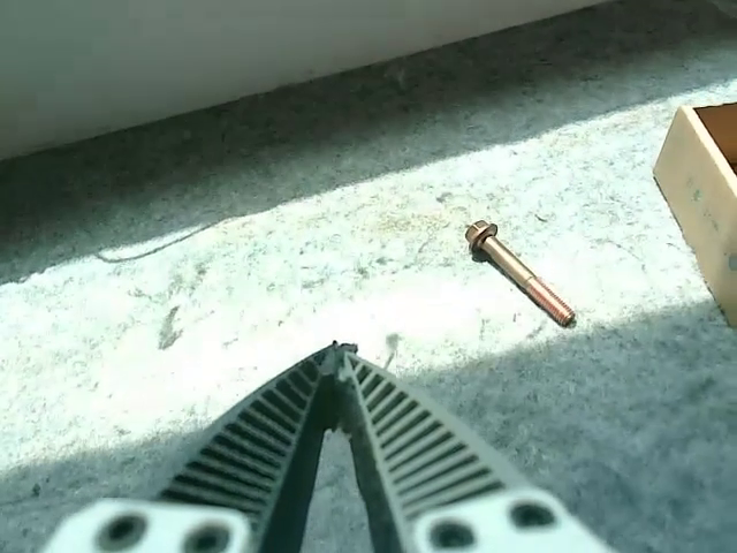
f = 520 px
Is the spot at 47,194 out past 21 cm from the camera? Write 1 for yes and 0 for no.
1
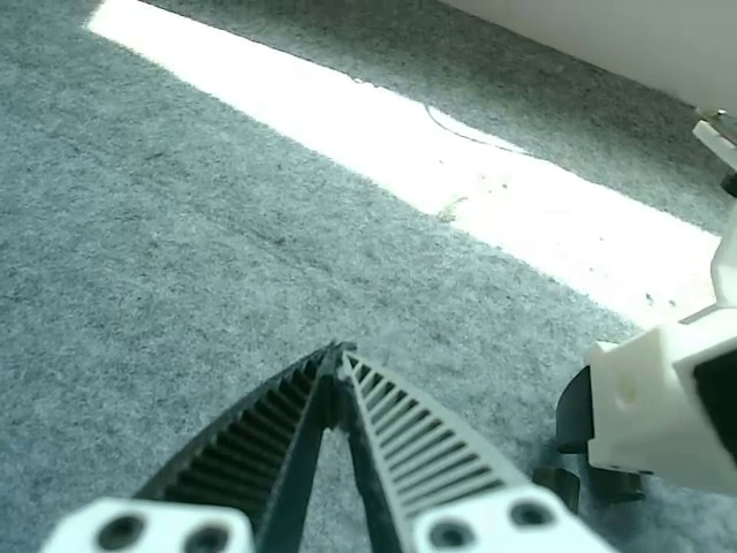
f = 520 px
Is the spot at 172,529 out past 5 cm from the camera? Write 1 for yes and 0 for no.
1
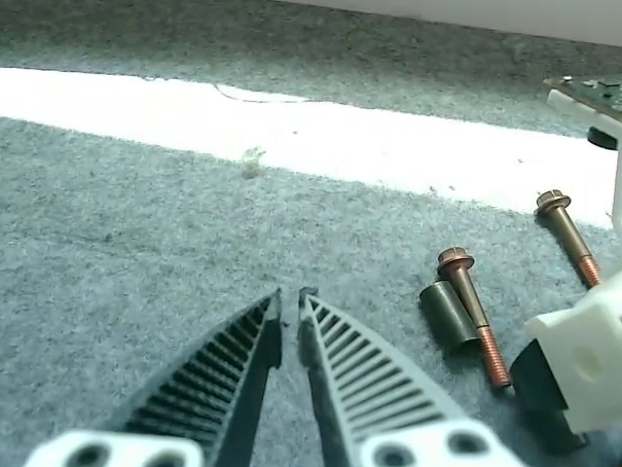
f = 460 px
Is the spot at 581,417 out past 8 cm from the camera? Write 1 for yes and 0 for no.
1
